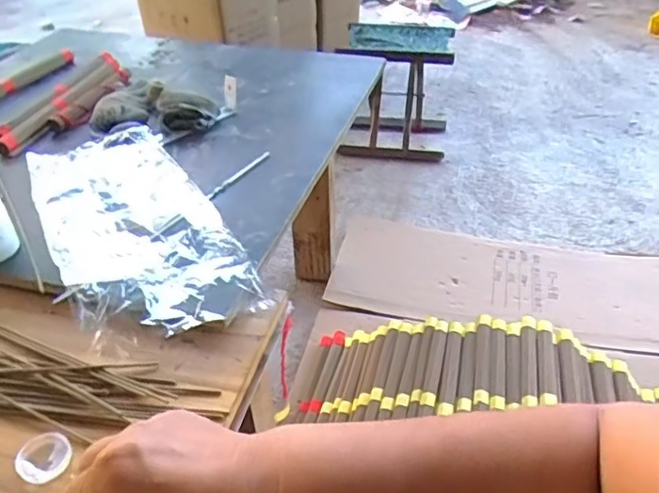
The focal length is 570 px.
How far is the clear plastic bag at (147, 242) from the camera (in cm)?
65.1
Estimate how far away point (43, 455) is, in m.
0.428
